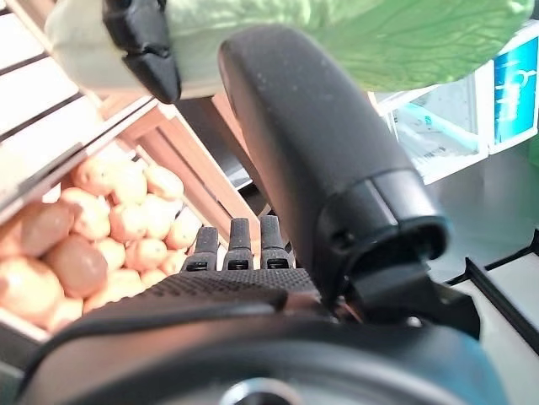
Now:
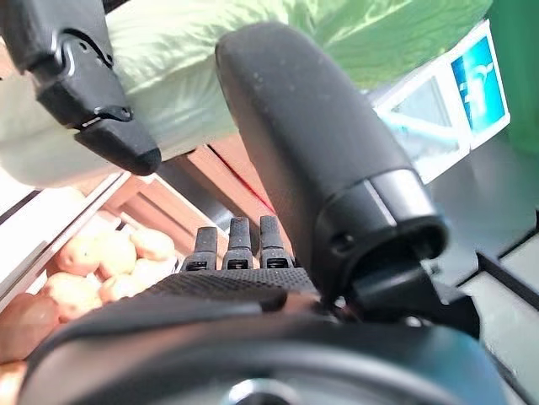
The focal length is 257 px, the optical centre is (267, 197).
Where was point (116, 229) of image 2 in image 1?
[131, 159]
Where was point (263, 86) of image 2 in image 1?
moved
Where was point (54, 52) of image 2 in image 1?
out of view
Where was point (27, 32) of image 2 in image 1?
out of view
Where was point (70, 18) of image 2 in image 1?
out of view
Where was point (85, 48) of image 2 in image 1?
out of view
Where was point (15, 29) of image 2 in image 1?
out of view
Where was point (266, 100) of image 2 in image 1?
on the gripper
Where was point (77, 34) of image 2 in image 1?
out of view
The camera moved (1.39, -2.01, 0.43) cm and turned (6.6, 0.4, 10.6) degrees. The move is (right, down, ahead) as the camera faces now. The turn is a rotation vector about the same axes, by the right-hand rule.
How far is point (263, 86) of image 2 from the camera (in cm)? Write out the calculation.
Match in image 1: it moved, so can't triangulate
Estimated depth ~ 7.6 cm
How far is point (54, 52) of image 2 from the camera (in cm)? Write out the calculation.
Match in image 1: out of view, so can't triangulate
Estimated depth ~ 9.7 cm
